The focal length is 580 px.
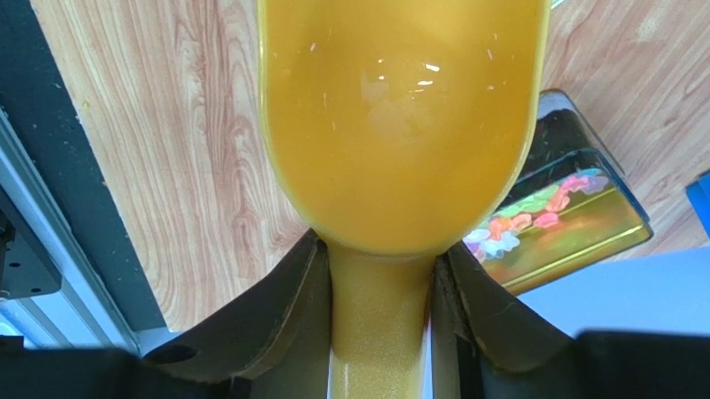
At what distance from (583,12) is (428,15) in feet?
0.712

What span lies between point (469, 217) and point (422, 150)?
16 millimetres

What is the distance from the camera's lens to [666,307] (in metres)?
0.678

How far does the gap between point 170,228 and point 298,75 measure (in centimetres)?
30.3

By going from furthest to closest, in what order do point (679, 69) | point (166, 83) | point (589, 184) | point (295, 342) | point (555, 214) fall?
point (555, 214) → point (589, 184) → point (679, 69) → point (166, 83) → point (295, 342)

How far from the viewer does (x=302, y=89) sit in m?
0.111

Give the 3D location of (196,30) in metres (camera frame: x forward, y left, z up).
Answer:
(0.248, 0.068, 0.073)

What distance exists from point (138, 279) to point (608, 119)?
1.224ft

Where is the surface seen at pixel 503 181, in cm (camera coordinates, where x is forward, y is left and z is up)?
(11.4, -2.9, 0.4)

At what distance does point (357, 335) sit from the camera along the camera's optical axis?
0.126 metres

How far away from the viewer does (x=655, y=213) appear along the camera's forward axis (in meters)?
0.545

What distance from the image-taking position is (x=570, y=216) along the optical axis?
0.474m

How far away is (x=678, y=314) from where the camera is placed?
677 mm

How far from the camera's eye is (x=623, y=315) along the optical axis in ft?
2.215

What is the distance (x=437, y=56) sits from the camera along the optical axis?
0.107m

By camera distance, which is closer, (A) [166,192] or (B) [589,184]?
(A) [166,192]

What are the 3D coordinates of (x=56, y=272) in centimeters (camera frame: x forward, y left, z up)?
(40.4, 20.2, -4.9)

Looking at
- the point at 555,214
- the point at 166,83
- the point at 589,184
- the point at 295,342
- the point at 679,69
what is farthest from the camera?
the point at 555,214

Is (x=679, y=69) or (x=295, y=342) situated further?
(x=679, y=69)

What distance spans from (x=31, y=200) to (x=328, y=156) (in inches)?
11.24

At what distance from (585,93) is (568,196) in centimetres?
11.7

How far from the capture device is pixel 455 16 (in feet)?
0.341

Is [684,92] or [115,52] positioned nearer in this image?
[115,52]
